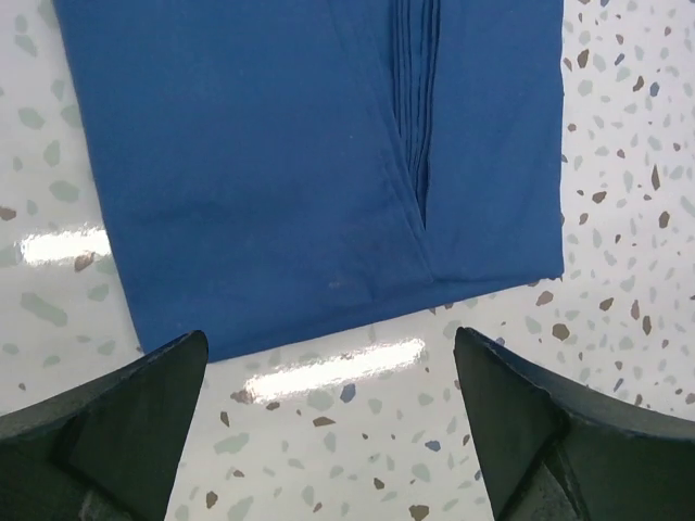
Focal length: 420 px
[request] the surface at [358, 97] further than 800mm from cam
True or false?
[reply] false
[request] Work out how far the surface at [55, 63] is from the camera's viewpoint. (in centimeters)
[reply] Roughly 26.9cm.
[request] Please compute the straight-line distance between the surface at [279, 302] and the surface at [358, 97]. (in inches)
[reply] Best guess: 6.4in.
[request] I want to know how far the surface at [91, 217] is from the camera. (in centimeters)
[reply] Maybe 27.7cm.
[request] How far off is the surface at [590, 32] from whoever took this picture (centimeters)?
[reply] It's roughly 40.1cm from the lens.
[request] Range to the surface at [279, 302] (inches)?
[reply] Close to 12.3in.
